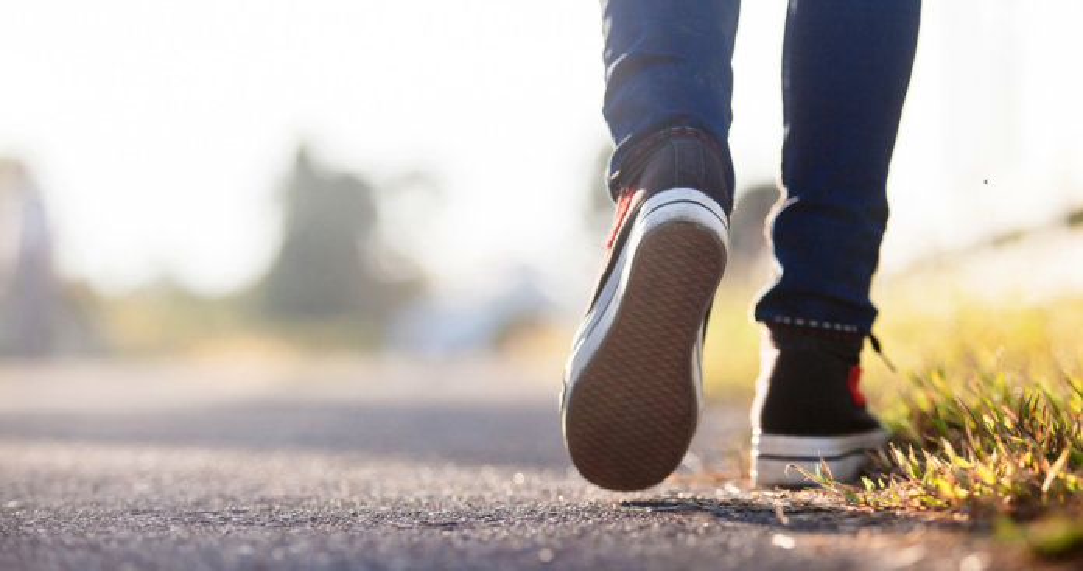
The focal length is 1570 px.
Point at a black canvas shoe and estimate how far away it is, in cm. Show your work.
Pixel: (648, 319)
Edges: (610, 487), (691, 133)
Span in the image = √((691 - 610)² + (487 - 133)²) = 363 px
Actual span ≈ 28.0 cm
Distance = focal length · actual span / span in the image = 1570 · 28.0 / 363 = 121.1 cm
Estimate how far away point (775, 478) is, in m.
1.342
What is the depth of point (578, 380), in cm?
122.0
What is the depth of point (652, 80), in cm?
128.5
